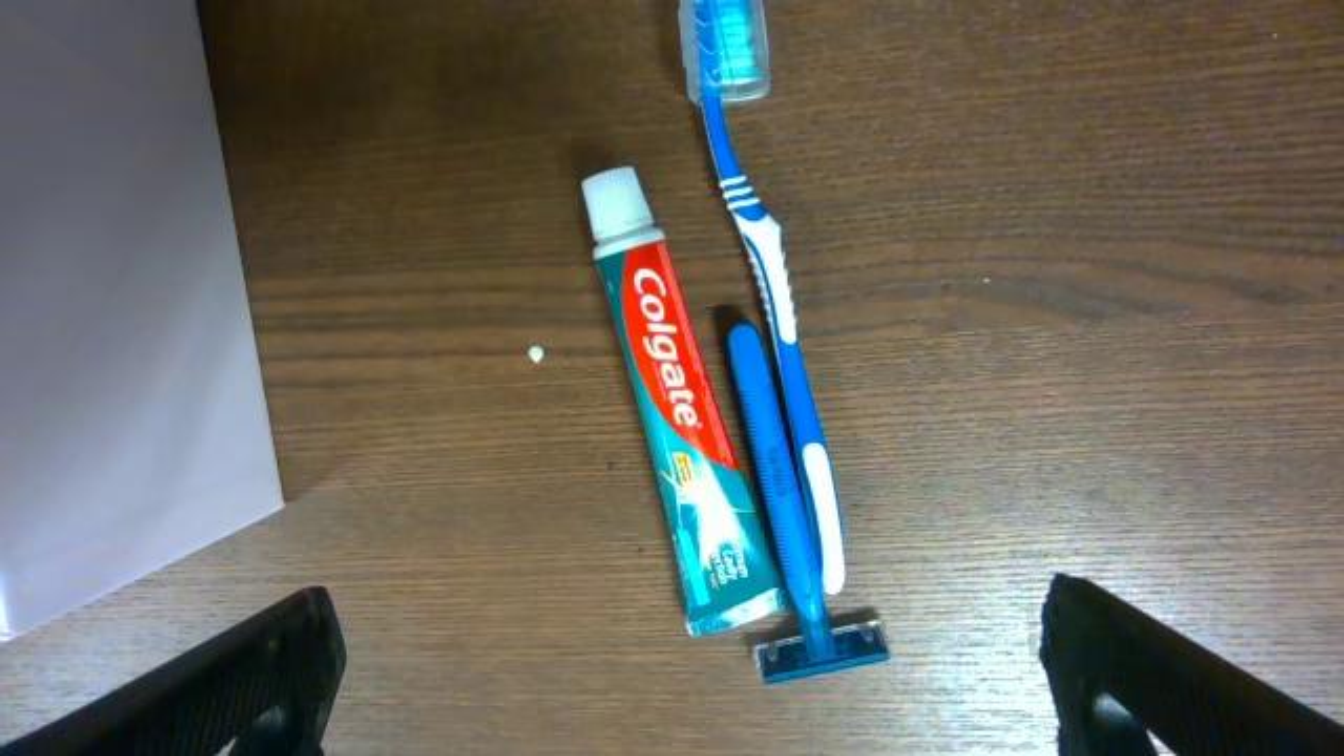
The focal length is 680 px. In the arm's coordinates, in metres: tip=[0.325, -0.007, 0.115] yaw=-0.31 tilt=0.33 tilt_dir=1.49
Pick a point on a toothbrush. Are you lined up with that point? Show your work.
Toothbrush: pixel (725, 38)
Going straight down, the gripper lands at: (695, 455)
Offset right in the image: about 0.007 m
Offset up in the image: about 0.120 m
Image right, in the arm's axes = (cos(yaw), sin(yaw)) = (cos(-0.31), sin(-0.31)) = (0.952, -0.305)
Image up, in the arm's axes = (-sin(yaw), cos(yaw)) = (0.305, 0.952)
Move = offset right * image right + offset up * image up = 0.007 * (0.952, -0.305) + 0.120 * (0.305, 0.952) = (0.043, 0.112) m
New position = tip + move = (0.325, -0.007) + (0.043, 0.112) = (0.368, 0.105) m
Distance to move = sqrt(0.043^2 + 0.112^2) = 0.120 m
Lined up (within 0.02 m)? 0.120 >= 0.02, so no
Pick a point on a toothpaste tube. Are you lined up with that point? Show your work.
Toothpaste tube: pixel (729, 578)
Going straight down, the gripper lands at: (695, 455)
Offset right in the image: about 0.010 m
Offset up in the image: about -0.039 m
Image right, in the arm's axes = (cos(yaw), sin(yaw)) = (cos(-0.31), sin(-0.31)) = (0.952, -0.305)
Image up, in the arm's axes = (-sin(yaw), cos(yaw)) = (0.305, 0.952)
Move = offset right * image right + offset up * image up = 0.010 * (0.952, -0.305) + (-0.039) * (0.305, 0.952) = (-0.002, -0.040) m
New position = tip + move = (0.325, -0.007) + (-0.002, -0.040) = (0.323, -0.047) m
Distance to move = sqrt((-0.002)^2 + (-0.040)^2) = 0.040 m
Lined up (within 0.02 m)? 0.040 >= 0.02, so no
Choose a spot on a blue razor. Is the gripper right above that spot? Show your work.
Blue razor: pixel (828, 649)
Going straight down, the gripper lands at: (695, 455)
Offset right in the image: about 0.042 m
Offset up in the image: about -0.063 m
Image right, in the arm's axes = (cos(yaw), sin(yaw)) = (cos(-0.31), sin(-0.31)) = (0.952, -0.305)
Image up, in the arm's axes = (-sin(yaw), cos(yaw)) = (0.305, 0.952)
Move = offset right * image right + offset up * image up = 0.042 * (0.952, -0.305) + (-0.063) * (0.305, 0.952) = (0.021, -0.073) m
New position = tip + move = (0.325, -0.007) + (0.021, -0.073) = (0.346, -0.080) m
Distance to move = sqrt(0.021^2 + (-0.073)^2) = 0.076 m
Lined up (within 0.02 m)? 0.076 >= 0.02, so no
